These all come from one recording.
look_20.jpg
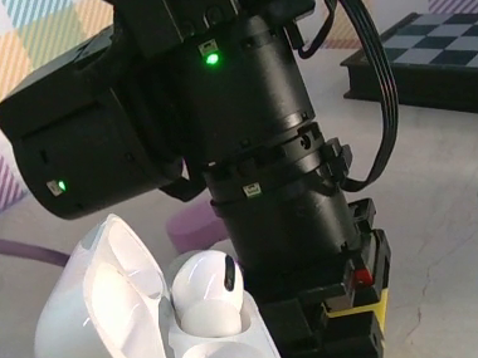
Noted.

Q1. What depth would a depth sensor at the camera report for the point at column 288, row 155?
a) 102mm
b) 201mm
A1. b

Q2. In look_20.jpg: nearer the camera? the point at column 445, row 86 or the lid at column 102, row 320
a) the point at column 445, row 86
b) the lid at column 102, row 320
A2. b

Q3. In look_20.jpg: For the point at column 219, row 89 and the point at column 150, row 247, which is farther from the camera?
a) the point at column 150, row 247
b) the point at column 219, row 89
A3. a

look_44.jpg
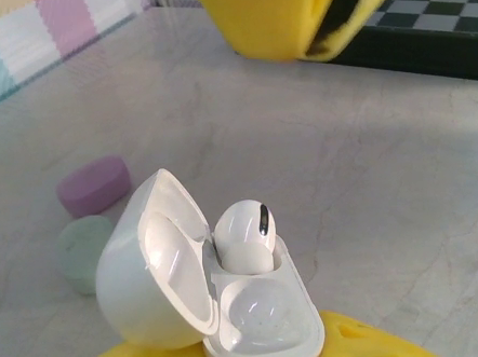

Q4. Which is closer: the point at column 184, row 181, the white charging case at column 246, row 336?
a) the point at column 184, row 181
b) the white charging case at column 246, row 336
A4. b

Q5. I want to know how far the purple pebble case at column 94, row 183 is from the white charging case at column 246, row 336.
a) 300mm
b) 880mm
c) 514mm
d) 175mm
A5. a

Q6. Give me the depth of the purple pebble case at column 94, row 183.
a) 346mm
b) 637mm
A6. a

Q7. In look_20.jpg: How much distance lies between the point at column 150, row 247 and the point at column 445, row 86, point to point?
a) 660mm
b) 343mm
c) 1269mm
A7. b

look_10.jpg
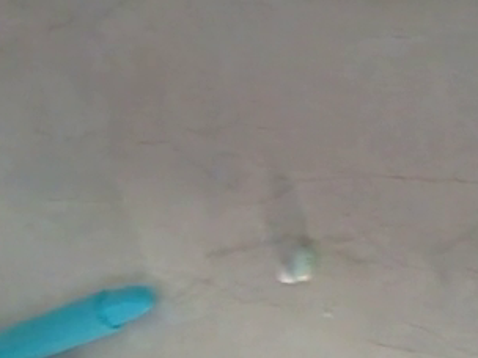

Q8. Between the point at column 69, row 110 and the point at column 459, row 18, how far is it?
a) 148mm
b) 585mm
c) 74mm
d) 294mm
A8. d

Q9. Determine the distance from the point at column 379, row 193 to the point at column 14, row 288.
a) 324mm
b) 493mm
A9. a

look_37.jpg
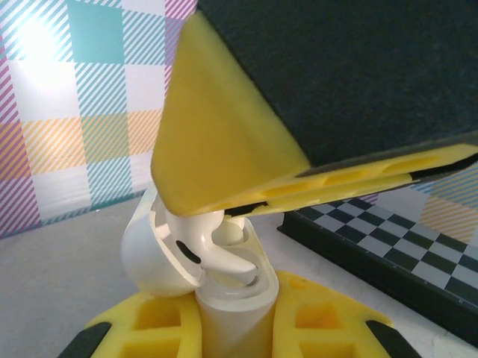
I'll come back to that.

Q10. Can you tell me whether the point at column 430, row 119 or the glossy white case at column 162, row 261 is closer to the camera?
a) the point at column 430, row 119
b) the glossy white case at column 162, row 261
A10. a

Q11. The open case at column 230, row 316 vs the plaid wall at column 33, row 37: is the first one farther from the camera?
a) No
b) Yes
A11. a

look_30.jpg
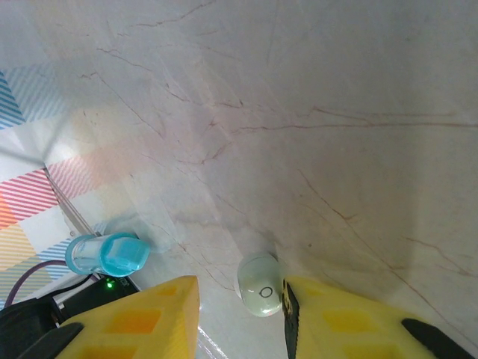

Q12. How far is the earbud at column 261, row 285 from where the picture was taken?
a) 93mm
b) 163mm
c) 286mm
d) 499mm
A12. a

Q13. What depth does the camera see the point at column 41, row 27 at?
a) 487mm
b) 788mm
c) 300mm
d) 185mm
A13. d

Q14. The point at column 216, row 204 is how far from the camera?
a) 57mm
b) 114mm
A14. b

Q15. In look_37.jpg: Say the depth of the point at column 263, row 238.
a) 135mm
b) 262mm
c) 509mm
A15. c

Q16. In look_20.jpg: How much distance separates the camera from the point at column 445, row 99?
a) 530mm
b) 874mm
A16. a

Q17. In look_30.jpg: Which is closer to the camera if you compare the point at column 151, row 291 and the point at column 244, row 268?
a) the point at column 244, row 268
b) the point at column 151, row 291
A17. b

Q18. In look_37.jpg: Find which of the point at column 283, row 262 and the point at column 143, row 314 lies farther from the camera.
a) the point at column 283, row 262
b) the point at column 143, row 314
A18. a

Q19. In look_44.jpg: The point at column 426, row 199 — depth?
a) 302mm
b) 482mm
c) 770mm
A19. a

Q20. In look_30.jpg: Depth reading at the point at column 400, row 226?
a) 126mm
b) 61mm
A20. b

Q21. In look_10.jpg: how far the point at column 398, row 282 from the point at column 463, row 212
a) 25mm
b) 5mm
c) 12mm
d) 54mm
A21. d

